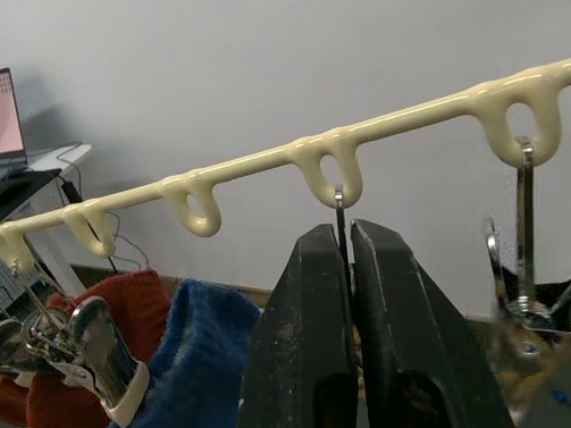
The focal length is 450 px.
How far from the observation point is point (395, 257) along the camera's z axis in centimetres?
7.9

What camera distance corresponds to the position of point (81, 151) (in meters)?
0.977

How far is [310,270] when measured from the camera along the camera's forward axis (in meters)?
0.077

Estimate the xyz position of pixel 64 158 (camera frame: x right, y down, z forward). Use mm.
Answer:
(-483, -122, 974)

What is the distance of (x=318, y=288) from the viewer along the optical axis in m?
0.073

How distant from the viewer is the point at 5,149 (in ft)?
3.359

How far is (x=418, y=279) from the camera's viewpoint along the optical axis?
7.4 centimetres

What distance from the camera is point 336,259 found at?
0.079 m

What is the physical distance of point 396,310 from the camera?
0.223 ft

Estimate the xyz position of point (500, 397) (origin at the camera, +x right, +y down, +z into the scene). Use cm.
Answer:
(3.0, 2.5, 6.1)

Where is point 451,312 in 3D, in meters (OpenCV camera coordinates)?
(0.026, 0.016, 0.069)

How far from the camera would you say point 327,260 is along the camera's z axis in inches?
3.10
